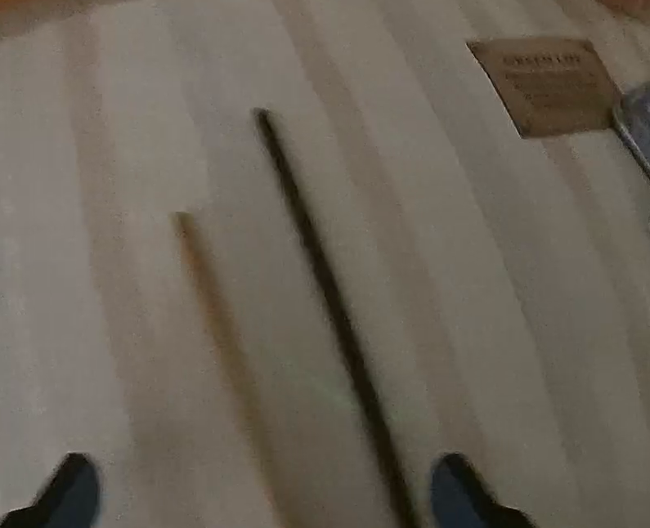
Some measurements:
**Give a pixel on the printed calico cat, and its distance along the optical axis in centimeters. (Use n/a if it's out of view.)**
n/a

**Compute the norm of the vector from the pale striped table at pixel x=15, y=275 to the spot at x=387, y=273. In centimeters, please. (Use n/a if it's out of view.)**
11.2

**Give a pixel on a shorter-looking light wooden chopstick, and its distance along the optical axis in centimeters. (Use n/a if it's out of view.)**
x=219, y=324, 13.4 centimetres

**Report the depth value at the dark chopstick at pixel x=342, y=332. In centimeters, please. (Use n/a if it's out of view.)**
13.9

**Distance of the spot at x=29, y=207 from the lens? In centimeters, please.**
13.8

